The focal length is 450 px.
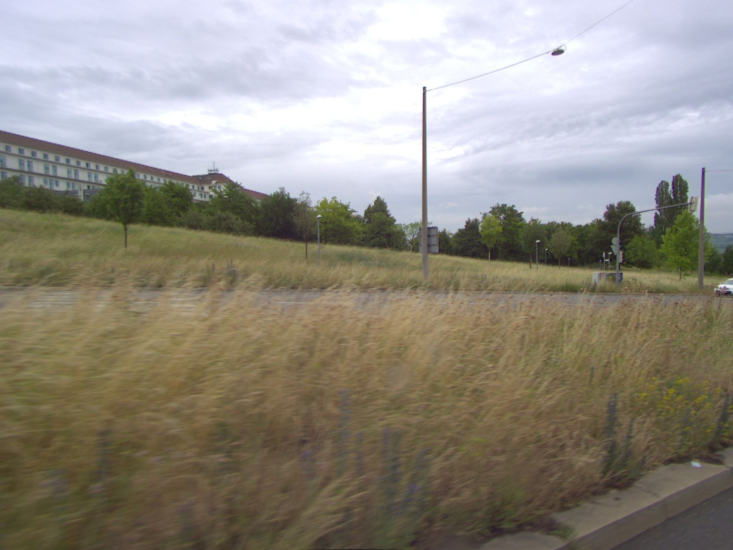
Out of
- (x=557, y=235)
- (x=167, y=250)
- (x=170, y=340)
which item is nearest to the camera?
(x=170, y=340)

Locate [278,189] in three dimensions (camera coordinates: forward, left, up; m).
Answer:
(76.93, 15.07, 14.10)

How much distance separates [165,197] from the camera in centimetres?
7541

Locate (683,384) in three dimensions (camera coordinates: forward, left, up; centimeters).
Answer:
(485, -336, -112)

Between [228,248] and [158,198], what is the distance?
3768cm

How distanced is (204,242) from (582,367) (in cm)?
3542

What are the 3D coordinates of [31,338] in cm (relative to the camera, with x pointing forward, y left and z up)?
(298, 225, -41)

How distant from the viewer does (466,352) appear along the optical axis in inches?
192

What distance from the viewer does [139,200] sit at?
29018 millimetres

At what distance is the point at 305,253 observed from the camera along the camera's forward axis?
37.1m

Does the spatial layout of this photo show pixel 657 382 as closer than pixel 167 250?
Yes

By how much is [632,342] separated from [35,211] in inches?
1914

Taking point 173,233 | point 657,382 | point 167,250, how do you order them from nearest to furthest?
1. point 657,382
2. point 167,250
3. point 173,233

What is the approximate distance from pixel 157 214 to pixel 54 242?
43.6 m

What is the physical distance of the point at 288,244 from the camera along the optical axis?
4713cm

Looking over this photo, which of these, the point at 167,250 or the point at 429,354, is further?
the point at 167,250

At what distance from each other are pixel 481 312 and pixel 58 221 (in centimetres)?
4081

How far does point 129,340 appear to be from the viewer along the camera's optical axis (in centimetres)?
359

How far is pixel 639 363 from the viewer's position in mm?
4763

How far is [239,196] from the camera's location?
239 feet

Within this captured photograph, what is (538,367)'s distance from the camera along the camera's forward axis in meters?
5.11

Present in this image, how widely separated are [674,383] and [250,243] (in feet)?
129

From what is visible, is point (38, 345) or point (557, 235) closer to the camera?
point (38, 345)
